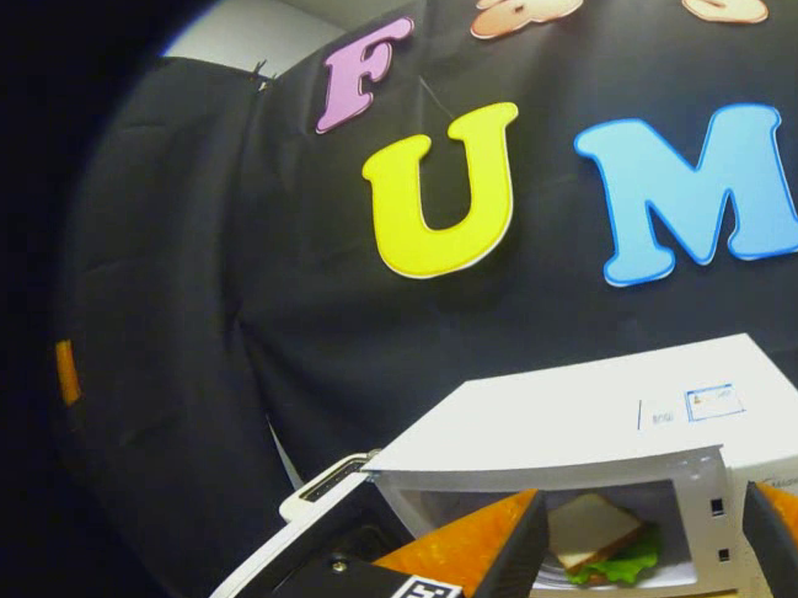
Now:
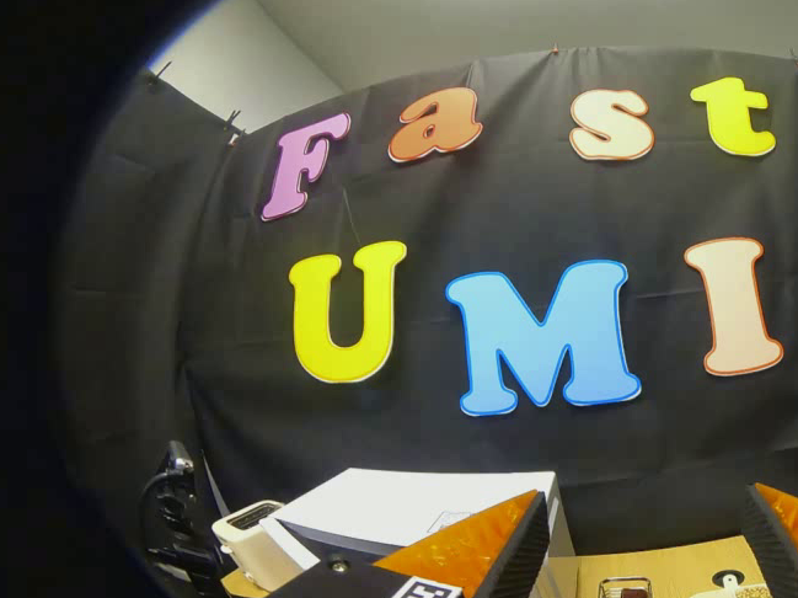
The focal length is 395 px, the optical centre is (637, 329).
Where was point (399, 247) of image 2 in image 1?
[507, 108]
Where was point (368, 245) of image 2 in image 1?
[465, 114]
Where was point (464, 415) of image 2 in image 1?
[608, 287]
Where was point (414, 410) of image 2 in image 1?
[542, 293]
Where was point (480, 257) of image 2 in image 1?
[608, 110]
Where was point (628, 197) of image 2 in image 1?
[758, 52]
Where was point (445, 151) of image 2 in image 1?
[544, 21]
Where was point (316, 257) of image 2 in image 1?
[396, 144]
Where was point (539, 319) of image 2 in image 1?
[691, 163]
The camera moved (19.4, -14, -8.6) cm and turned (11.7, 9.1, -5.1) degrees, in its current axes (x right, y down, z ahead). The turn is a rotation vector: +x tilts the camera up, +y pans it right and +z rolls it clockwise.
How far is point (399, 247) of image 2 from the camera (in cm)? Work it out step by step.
Match in image 1: (507, 108)
Lens distortion: too large to triangulate
Depth by eye ≈ 67.3 cm
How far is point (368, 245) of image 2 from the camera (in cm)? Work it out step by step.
Match in image 1: (465, 114)
Lens distortion: too large to triangulate
Depth by eye ≈ 66.1 cm
